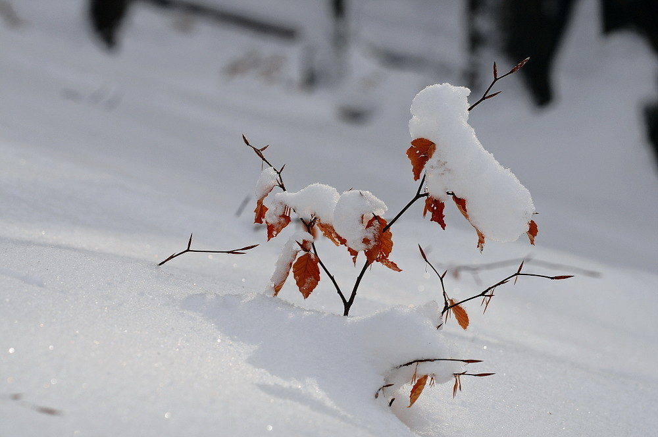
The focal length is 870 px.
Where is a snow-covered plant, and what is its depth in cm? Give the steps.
Location: (371, 233)
Edge pixels: (341, 299), (526, 59)
Size in pixels = √((526 − 341)² + (299 − 59)²) = 303 px
Real size ≈ 29.8 cm
Distance from the camera = focal length × real size / size in pixels = 870 × 29.8 / 303 = 85.6 cm
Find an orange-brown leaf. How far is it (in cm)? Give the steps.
Location: (466, 216)
Edge pixels: (453, 194), (483, 248)
Size in pixels = √((483 − 453)² + (248 − 194)²) = 62 px
Real size ≈ 6.1 cm
Distance from the camera = focal length × real size / size in pixels = 870 × 6.1 / 62 = 85.6 cm
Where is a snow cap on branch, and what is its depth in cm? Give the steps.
Location: (468, 165)
Edge pixels: (420, 93), (516, 239)
Size in pixels = √((516 − 420)² + (239 − 93)²) = 175 px
Real size ≈ 17.0 cm
Distance from the camera = focal length × real size / size in pixels = 870 × 17.0 / 175 = 84.5 cm
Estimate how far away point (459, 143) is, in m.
0.846
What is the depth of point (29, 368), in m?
0.702
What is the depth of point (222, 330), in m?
0.832
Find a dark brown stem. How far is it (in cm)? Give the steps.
Location: (383, 230)
Edge pixels: (343, 314), (424, 176)
Size in pixels = √((424 − 343)² + (314 − 176)²) = 160 px
Real size ≈ 17.1 cm
Distance from the camera = focal length × real size / size in pixels = 870 × 17.1 / 160 = 93.0 cm
